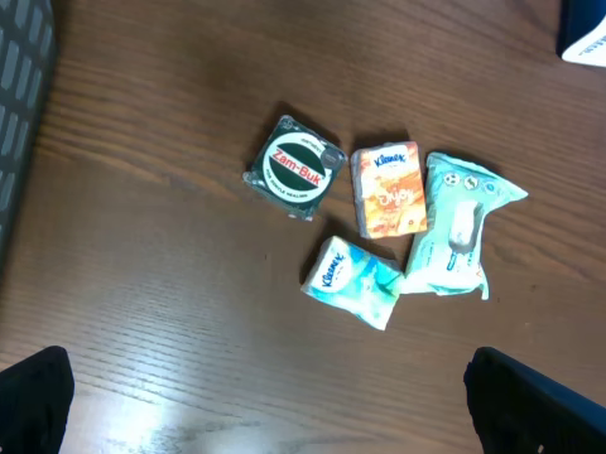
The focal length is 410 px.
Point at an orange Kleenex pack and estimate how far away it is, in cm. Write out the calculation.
Location: (386, 174)
Edges: (382, 146), (394, 234)
Size in pixels = sqrt((394 - 382)**2 + (234 - 146)**2) = 89 px
True size ~ 7.2 cm
Distance from the camera = focal length * true size / size in pixels = 410 * 7.2 / 89 = 33.2 cm
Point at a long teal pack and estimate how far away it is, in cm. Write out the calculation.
Location: (469, 191)
Edges: (452, 294), (479, 165)
Size in pixels = sqrt((479 - 452)**2 + (294 - 165)**2) = 132 px
True size ~ 11.0 cm
Distance from the camera = focal length * true size / size in pixels = 410 * 11.0 / 132 = 34.2 cm
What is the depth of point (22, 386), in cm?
8.0
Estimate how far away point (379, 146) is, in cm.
32.9
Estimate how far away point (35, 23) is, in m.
0.251
